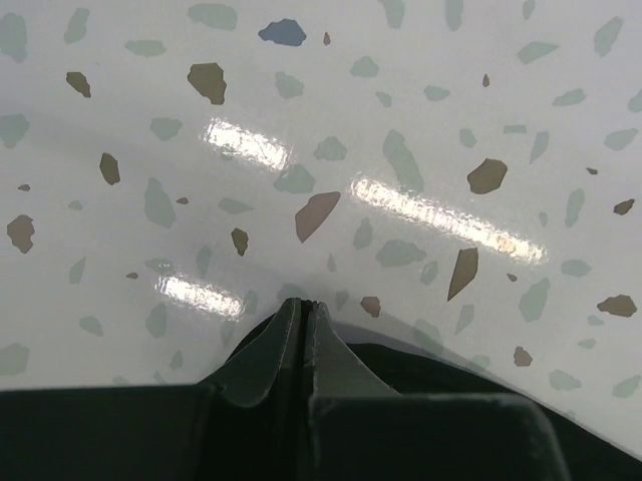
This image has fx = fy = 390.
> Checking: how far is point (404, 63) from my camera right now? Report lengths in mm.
170
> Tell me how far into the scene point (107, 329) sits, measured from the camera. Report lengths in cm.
18.1
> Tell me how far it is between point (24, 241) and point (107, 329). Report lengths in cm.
5.4
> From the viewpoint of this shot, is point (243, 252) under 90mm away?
No
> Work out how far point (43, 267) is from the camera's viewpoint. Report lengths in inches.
7.0
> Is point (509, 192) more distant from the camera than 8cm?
Yes
